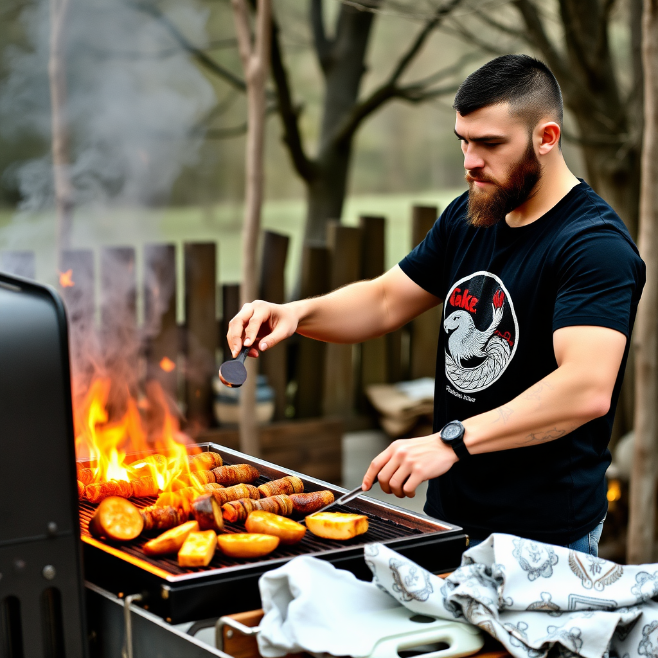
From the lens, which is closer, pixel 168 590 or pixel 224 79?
pixel 168 590

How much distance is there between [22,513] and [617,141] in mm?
4268

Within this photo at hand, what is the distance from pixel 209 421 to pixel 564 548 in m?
3.55

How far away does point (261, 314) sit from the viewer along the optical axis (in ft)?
6.82

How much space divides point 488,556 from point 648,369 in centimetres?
245

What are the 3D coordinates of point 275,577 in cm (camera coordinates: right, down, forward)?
(-9, 43, 147)

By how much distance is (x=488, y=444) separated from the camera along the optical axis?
67.4 inches

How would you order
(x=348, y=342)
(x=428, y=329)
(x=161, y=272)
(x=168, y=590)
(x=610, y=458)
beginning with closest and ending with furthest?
(x=168, y=590)
(x=610, y=458)
(x=348, y=342)
(x=161, y=272)
(x=428, y=329)

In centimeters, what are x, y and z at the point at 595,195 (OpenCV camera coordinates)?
(63, -31, 199)

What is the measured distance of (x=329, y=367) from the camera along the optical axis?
5309mm

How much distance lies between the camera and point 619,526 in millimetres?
5027

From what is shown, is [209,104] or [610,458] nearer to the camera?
[610,458]

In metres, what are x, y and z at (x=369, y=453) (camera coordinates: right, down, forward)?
(0.27, 0.82, 5.54)

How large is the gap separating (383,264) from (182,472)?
354 centimetres

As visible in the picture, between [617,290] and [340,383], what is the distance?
3.68 meters

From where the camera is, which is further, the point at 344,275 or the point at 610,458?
the point at 344,275

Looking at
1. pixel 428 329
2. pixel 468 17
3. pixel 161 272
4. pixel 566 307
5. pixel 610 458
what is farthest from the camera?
pixel 468 17

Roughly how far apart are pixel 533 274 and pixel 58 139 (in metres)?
3.33

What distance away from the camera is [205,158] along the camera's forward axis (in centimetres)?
607

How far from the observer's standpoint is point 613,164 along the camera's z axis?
194 inches

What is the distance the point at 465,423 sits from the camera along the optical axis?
1714 millimetres

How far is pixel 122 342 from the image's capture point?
4535mm

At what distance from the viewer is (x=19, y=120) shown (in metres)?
5.29
